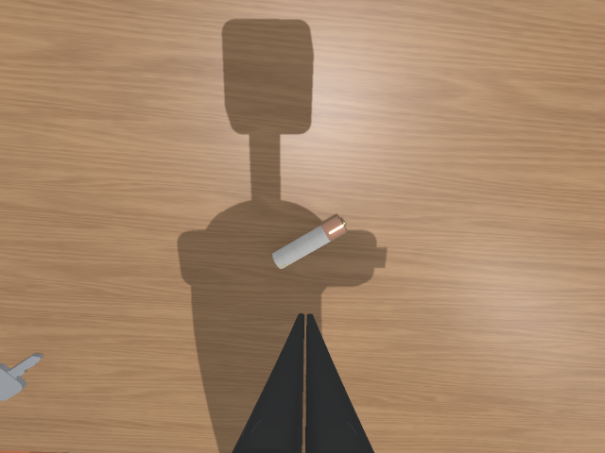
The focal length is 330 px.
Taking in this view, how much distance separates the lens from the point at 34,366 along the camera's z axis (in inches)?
8.75

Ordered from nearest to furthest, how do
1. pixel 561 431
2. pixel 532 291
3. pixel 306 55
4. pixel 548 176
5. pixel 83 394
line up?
pixel 306 55, pixel 548 176, pixel 532 291, pixel 83 394, pixel 561 431

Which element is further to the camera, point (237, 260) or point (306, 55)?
point (237, 260)

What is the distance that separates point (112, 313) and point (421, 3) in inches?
9.50

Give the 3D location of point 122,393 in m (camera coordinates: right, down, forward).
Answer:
(-0.126, 0.117, 0.232)

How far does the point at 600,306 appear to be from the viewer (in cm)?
21.3

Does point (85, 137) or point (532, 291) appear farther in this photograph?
point (532, 291)

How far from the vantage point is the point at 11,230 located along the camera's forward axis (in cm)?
18.7

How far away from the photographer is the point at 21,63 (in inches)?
6.20

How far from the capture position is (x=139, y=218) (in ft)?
0.61

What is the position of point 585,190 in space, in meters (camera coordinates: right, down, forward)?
(0.158, -0.020, 0.185)

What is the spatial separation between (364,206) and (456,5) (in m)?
0.10

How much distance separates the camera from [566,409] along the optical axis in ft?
0.81

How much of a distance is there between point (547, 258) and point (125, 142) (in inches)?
9.82

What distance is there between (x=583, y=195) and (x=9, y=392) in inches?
15.03

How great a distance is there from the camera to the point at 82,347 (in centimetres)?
21.7

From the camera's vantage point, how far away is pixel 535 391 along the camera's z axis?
23.9 cm

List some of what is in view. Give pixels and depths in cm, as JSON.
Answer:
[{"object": "key", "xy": [13, 377], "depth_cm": 22.1}, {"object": "battery", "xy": [309, 242], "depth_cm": 18.2}]
